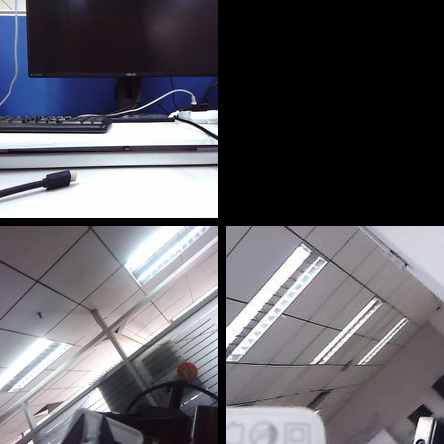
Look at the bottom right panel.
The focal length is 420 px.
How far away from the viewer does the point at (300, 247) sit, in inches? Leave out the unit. 111.1
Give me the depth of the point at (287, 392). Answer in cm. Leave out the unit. 507.1
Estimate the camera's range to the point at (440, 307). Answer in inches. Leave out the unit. 240.5
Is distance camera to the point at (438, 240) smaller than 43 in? No
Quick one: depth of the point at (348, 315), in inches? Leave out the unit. 178.0
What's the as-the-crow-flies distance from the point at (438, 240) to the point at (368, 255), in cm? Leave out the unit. 208.9
